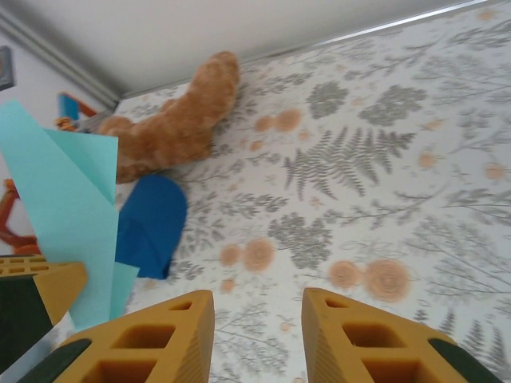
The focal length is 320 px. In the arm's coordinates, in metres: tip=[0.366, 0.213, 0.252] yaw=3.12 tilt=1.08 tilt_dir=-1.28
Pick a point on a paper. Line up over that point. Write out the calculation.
Paper: at (62, 171)
Where the gripper would land: (396, 350)
Offset right in the image ≈ -0.155 m
Offset up in the image ≈ 0.104 m
Image right, in the arm's axes = (cos(yaw), sin(yaw)) = (cos(3.12), sin(3.12)) = (-1.000, 0.022)
Image up, in the arm's axes = (-sin(yaw), cos(yaw)) = (-0.022, -1.000)
Move = offset right · image right + offset up · image up = -0.155 · (-1.000, 0.022) + 0.104 · (-0.022, -1.000) = (0.153, -0.107) m
Goal = tip + move = (0.366, 0.213) + (0.153, -0.107) = (0.519, 0.106) m
Distance to move = √(0.153² + (-0.107)²) = 0.187 m
Lined up before moving (within 0.02 m)? 0.187 ≥ 0.02, so no
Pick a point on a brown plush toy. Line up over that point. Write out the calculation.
Brown plush toy: at (174, 136)
Where the gripper would land: (396, 350)
Offset right in the image ≈ -0.230 m
Offset up in the image ≈ 0.283 m
Image right, in the arm's axes = (cos(yaw), sin(yaw)) = (cos(3.12), sin(3.12)) = (-1.000, 0.022)
Image up, in the arm's axes = (-sin(yaw), cos(yaw)) = (-0.022, -1.000)
Move = offset right · image right + offset up · image up = -0.230 · (-1.000, 0.022) + 0.283 · (-0.022, -1.000) = (0.224, -0.288) m
Goal = tip + move = (0.366, 0.213) + (0.224, -0.288) = (0.590, -0.075) m
Distance to move = √(0.224² + (-0.288)²) = 0.365 m
Lined up before moving (within 0.02 m)? 0.365 ≥ 0.02, so no
